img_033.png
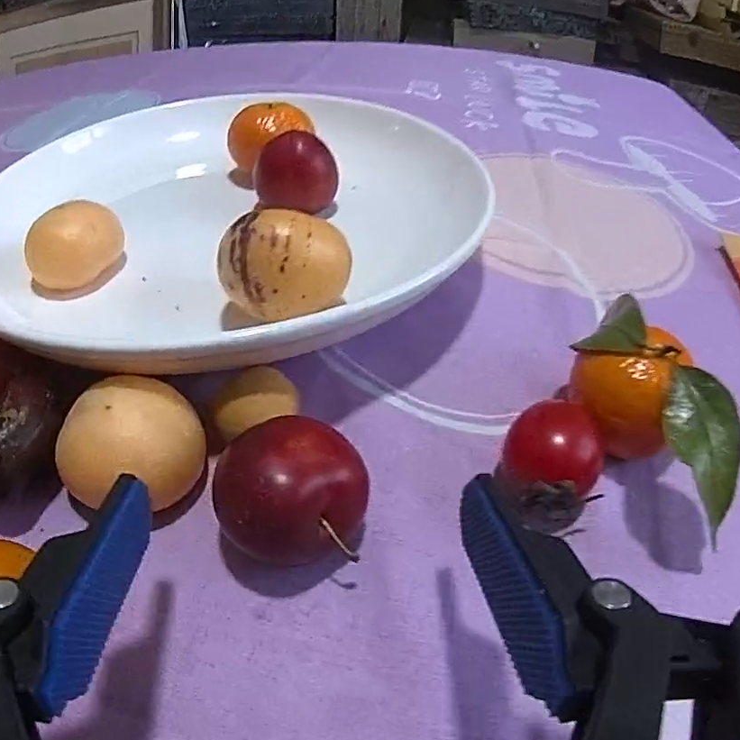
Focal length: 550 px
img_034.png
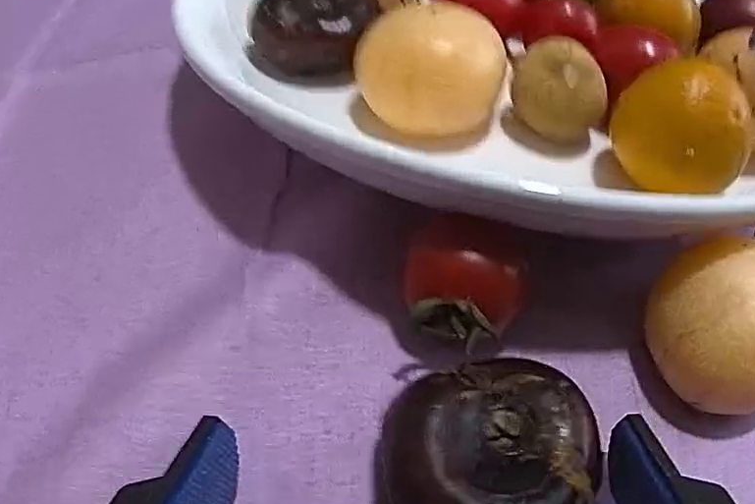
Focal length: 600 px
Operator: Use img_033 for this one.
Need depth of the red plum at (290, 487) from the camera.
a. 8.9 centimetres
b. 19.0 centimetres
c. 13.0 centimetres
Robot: c
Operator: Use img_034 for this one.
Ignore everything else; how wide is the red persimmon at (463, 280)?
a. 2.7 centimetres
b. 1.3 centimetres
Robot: a
